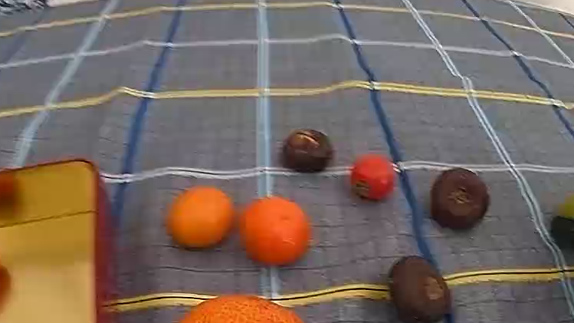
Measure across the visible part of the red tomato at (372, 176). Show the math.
Actual span ~ 3.3 cm
Opposite edges: (372, 153), (372, 202)
Span in the image = 202 - 153 = 49 px
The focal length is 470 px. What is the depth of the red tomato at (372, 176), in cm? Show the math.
Depth = focal length * actual span / span in the image = 470 * 3.3 / 49 = 31.7 cm
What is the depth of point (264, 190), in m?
0.326
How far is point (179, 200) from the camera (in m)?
0.282
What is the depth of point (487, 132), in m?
0.374
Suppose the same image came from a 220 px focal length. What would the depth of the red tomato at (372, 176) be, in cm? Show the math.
Depth = focal length * actual span / span in the image = 220 * 3.3 / 49 = 14.8 cm
